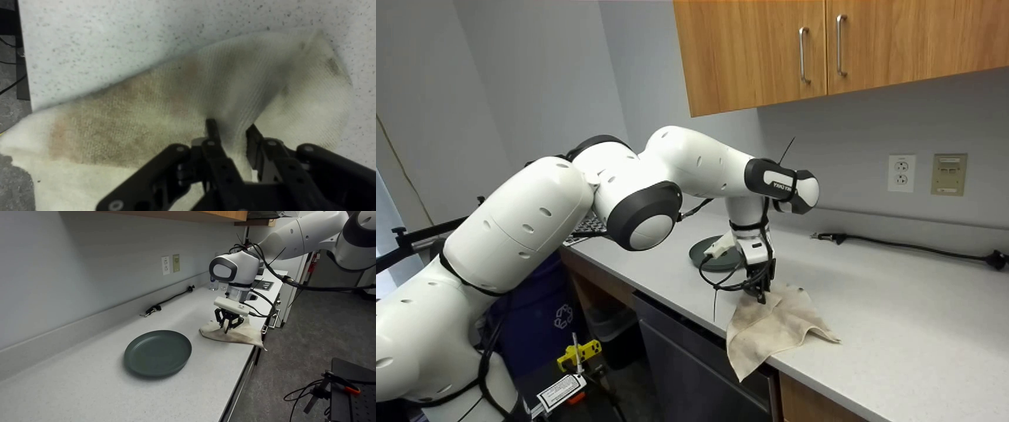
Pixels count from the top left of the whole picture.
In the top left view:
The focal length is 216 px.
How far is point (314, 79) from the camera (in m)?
0.163
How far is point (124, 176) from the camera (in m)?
0.164
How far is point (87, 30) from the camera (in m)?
0.139
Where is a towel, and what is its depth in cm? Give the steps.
Location: (125, 129)
Edges: (34, 187), (345, 68)
Size in pixels = sqrt((345 - 34)**2 + (187 - 68)**2) = 333 px
Actual size ~ 25.3 cm
Distance from the camera = focal length * actual size / size in pixels = 216 * 25.3 / 333 = 16.4 cm
